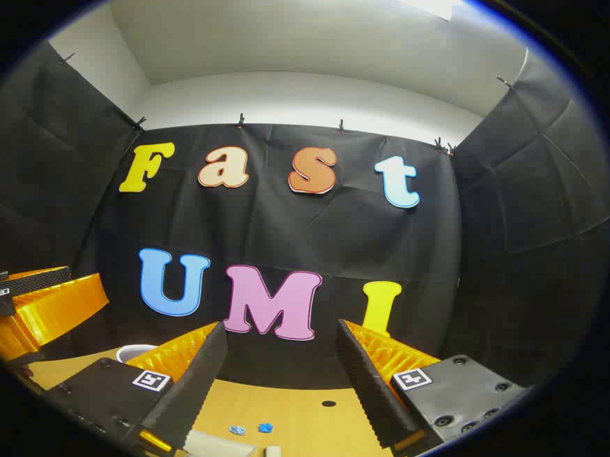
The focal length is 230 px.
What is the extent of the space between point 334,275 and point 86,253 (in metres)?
0.984

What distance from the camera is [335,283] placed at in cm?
64.3

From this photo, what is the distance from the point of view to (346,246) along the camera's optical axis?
26.36 inches

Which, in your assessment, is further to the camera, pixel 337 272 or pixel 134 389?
pixel 337 272

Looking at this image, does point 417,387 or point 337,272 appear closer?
point 417,387

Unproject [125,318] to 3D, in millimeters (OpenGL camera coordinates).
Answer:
(-669, -379, -607)

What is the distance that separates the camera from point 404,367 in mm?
75

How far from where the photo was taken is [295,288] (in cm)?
63.2

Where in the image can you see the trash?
[237, 429]

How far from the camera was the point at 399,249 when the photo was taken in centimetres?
67.5

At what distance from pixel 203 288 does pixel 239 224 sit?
25.4 centimetres

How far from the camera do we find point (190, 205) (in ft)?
2.281

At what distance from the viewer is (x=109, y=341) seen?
0.542 metres

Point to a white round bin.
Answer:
[136, 352]

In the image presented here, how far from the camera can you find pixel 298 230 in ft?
2.213

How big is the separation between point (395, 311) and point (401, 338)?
4.43 inches

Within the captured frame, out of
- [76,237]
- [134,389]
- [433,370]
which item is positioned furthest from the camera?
[76,237]

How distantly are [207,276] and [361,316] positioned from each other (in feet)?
1.605

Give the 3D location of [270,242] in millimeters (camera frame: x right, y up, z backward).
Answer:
(-98, -43, -661)
